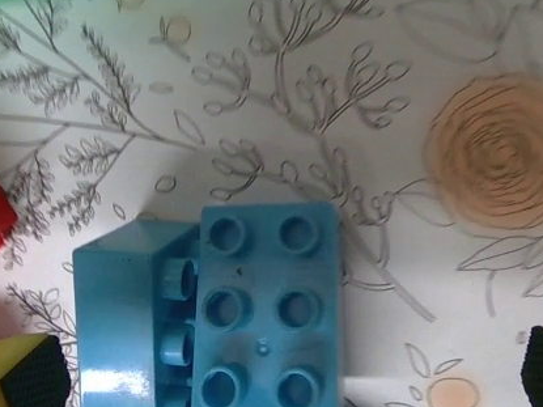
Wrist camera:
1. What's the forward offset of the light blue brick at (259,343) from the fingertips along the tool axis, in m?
Approximately 0.013 meters
